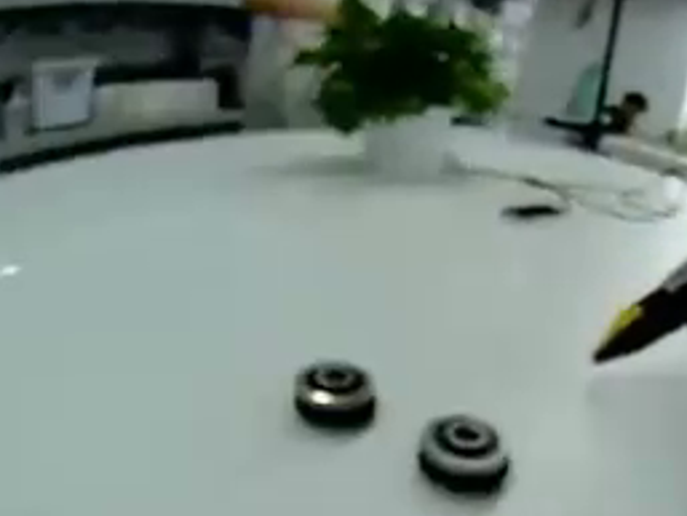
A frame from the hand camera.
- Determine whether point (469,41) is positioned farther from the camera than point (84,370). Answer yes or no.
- Yes
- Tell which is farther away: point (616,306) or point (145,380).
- Point (616,306)
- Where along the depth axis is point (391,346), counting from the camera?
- 36.8 cm
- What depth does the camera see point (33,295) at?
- 43.2 cm
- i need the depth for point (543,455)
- 26.0 cm
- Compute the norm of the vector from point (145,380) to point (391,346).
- 15.9 cm
